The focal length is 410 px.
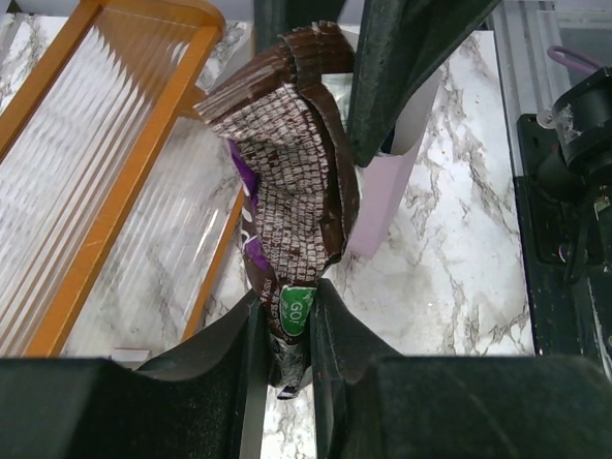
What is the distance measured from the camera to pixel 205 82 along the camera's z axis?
558 millimetres

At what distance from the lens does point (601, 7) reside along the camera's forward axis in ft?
1.877

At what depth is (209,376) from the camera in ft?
0.205

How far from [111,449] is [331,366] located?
4.3cm

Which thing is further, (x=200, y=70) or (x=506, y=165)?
(x=506, y=165)

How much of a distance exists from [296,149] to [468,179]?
1.447 feet

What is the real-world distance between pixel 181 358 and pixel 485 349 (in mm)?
401

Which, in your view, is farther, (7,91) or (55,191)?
(7,91)

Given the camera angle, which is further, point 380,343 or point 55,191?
point 55,191

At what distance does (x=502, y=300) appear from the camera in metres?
0.425

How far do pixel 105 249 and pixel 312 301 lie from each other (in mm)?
236

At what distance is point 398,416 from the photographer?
0.031m

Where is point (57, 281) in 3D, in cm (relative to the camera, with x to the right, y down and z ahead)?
(-27.8, 5.8, 45.2)

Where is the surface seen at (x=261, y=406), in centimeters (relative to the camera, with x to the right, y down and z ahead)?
(-1.2, 4.9, 11.0)

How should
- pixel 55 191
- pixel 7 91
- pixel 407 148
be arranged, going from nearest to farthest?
pixel 407 148
pixel 55 191
pixel 7 91

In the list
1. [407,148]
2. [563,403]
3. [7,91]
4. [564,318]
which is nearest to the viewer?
[563,403]

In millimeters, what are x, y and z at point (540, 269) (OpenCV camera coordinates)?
(257, 44, 437)

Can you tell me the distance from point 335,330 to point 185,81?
322mm

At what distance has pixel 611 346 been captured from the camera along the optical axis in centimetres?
39.9

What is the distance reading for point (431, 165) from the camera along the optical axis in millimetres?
493

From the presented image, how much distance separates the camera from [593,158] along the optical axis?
14.13 inches

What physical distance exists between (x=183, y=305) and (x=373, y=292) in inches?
8.06

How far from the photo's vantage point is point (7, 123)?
1.122 ft
